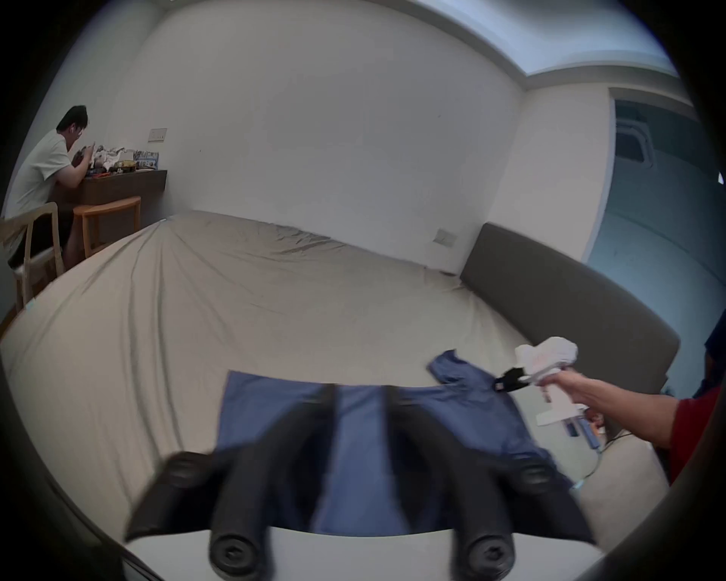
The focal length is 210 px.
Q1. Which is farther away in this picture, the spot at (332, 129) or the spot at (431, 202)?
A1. the spot at (431, 202)

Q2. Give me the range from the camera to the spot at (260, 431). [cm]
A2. 24.6 cm

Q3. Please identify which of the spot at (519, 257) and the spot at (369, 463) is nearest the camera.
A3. the spot at (369, 463)

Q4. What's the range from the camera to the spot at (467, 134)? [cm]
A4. 110.4 cm

